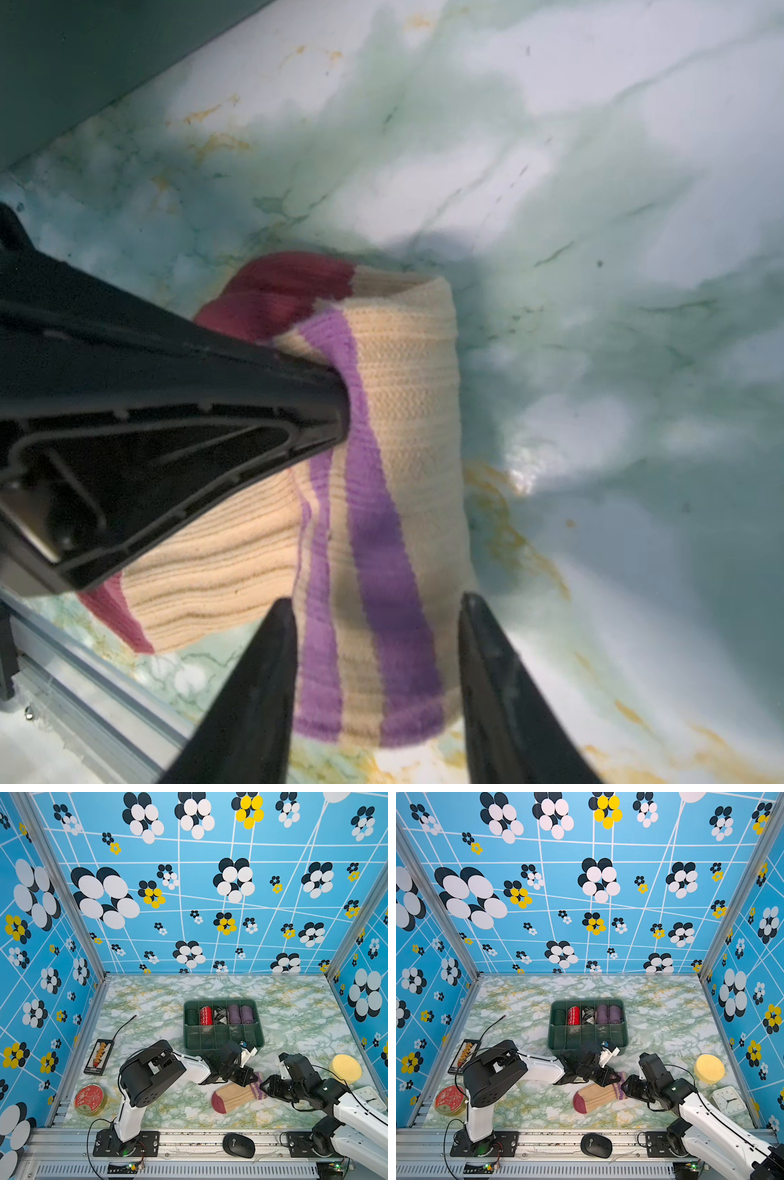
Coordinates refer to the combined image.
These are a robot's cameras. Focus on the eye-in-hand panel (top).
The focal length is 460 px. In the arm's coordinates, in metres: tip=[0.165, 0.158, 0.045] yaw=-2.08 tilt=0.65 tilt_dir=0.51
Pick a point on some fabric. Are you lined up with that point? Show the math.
Fabric: pixel (401, 426)
Going straight down, the gripper lands at: (377, 612)
Gap right in the image ≈ 0.001 m
Gap up in the image ≈ 0.036 m
Image right, in the arm's axes = (cos(yaw), sin(yaw)) = (cos(-2.08), sin(-2.08)) = (-0.487, -0.873)
Image up, in the arm's axes = (-sin(yaw), cos(yaw)) = (0.873, -0.487)
Move = gap right · image right + gap up · image up = 0.001 · (-0.487, -0.873) + 0.036 · (0.873, -0.487) = (0.031, -0.018) m
New position = tip + move = (0.165, 0.158) + (0.031, -0.018) = (0.196, 0.140) m
Distance to move = √(0.031² + (-0.018)²) = 0.036 m
Lined up (within 0.02 m)? 0.036 ≥ 0.02, so no
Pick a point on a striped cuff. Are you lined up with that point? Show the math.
Striped cuff: pixel (391, 659)
Going straight down, the gripper lands at: (377, 612)
Gap right in the image ≈ 0.004 m
Gap up in the image ≈ -0.009 m
Image right, in the arm's axes = (cos(yaw), sin(yaw)) = (cos(-2.08), sin(-2.08)) = (-0.487, -0.873)
Image up, in the arm's axes = (-sin(yaw), cos(yaw)) = (0.873, -0.487)
Move = gap right · image right + gap up · image up = 0.004 · (-0.487, -0.873) + (-0.009) · (0.873, -0.487) = (-0.010, 0.001) m
New position = tip + move = (0.165, 0.158) + (-0.010, 0.001) = (0.155, 0.159) m
Distance to move = √((-0.010)² + 0.001²) = 0.010 m
Lined up (within 0.02 m)? 0.010 < 0.02, so yes
